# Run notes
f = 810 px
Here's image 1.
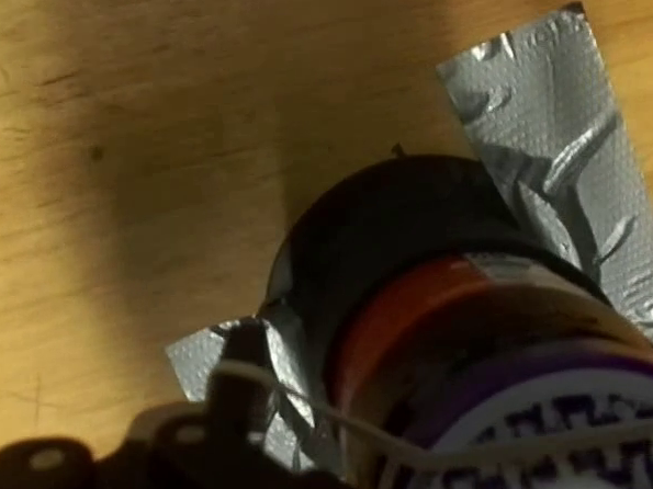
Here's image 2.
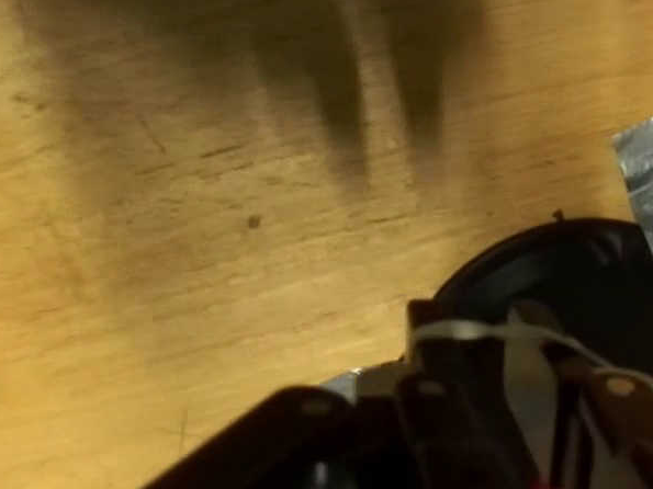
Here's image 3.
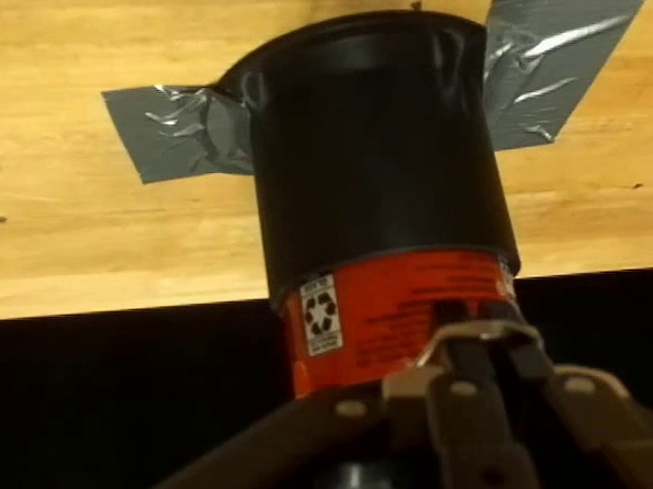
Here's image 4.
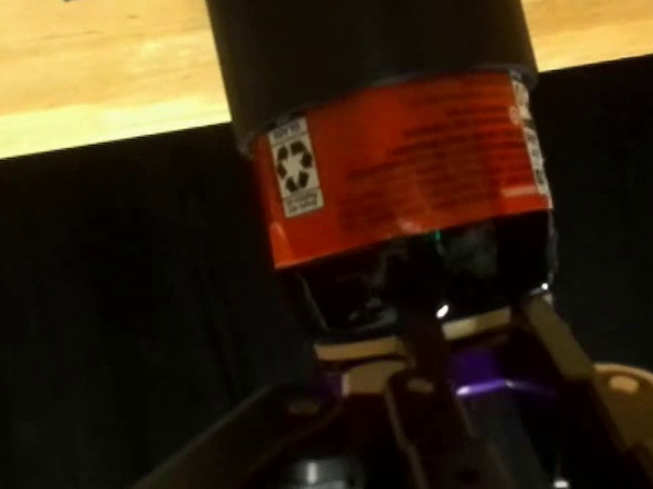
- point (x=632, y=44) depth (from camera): 47 centimetres
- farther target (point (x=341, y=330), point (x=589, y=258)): Point (x=589, y=258)
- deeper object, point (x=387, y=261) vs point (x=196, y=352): Point (x=196, y=352)
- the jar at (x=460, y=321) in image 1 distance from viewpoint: 17 centimetres
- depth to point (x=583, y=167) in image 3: 37 centimetres
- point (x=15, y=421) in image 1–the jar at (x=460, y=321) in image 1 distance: 16 centimetres
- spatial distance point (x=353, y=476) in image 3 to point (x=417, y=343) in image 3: 9 centimetres
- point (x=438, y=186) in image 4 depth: 16 centimetres
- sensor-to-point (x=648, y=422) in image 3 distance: 12 centimetres
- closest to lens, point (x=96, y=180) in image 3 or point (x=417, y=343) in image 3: Point (x=417, y=343) in image 3
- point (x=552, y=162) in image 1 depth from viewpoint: 26 centimetres
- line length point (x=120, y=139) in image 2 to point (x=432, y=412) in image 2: 13 centimetres
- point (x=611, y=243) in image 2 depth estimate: 25 centimetres
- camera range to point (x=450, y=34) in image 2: 21 centimetres
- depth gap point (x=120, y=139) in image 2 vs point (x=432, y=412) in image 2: 10 centimetres
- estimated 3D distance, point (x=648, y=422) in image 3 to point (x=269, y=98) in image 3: 15 centimetres
